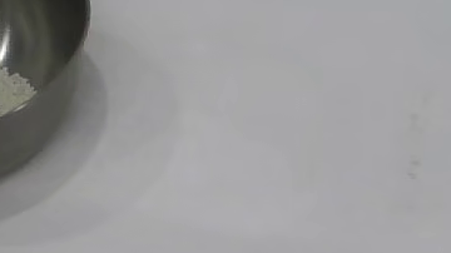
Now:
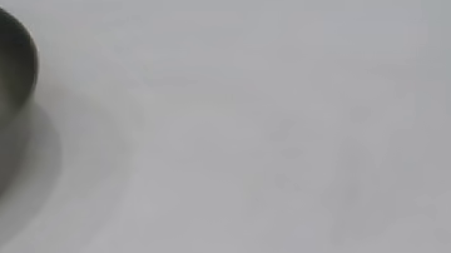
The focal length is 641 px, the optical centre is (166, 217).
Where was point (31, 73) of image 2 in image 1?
[82, 21]
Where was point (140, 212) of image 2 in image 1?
[186, 174]
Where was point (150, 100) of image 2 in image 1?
[203, 55]
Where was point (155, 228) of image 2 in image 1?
[201, 192]
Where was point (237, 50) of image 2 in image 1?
[298, 5]
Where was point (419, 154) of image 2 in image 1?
out of view
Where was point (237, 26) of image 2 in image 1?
out of view
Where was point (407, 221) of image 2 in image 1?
out of view
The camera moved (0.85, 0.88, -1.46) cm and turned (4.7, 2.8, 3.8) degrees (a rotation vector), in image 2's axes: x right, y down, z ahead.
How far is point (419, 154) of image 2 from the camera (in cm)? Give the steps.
Same point in image 1: out of view, so can't triangulate
Depth ≈ 42.5 cm
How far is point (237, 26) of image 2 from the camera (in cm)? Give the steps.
Same point in image 1: out of view, so can't triangulate
Depth ≈ 52.8 cm
